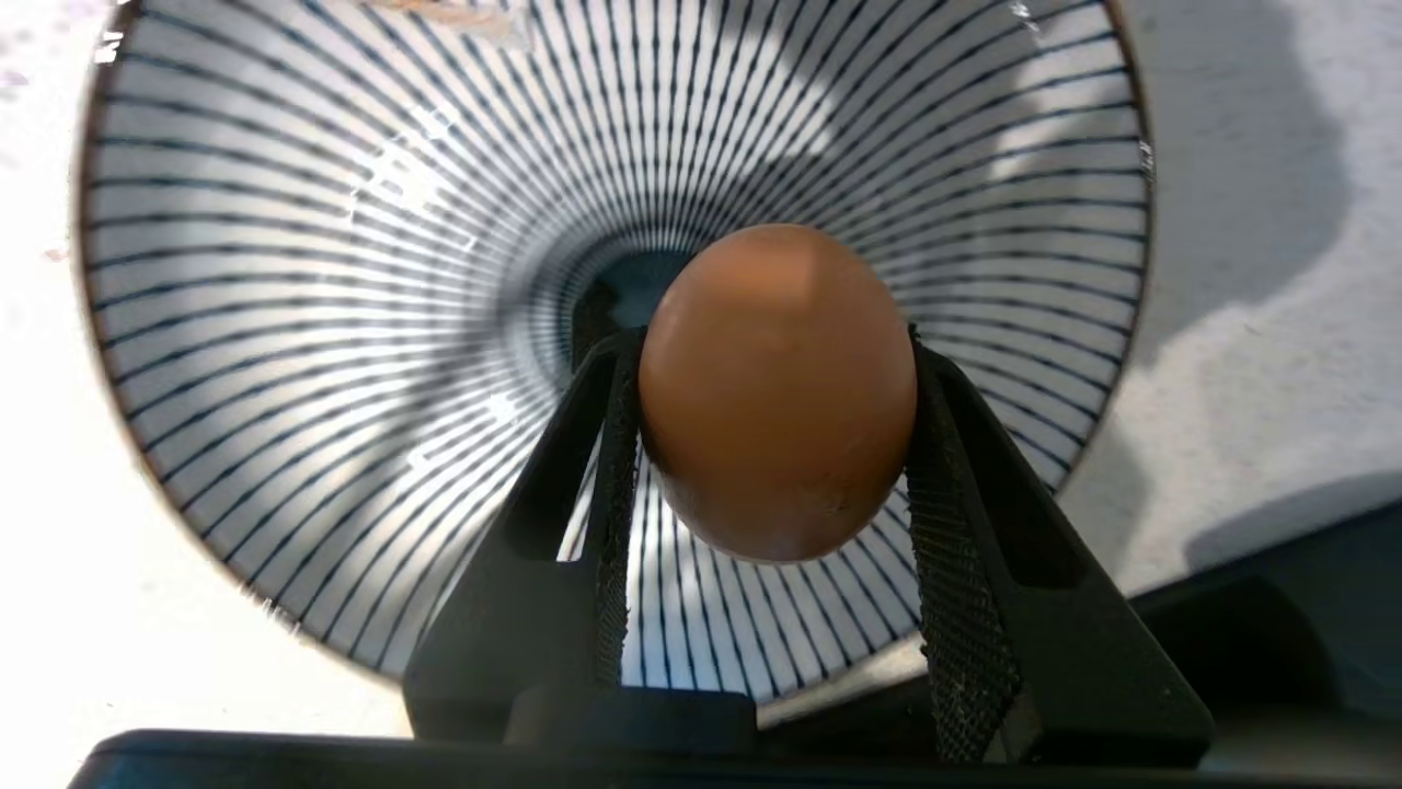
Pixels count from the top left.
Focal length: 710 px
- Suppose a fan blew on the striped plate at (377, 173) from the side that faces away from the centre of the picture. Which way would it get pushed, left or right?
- right
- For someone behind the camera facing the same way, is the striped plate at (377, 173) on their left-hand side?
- yes
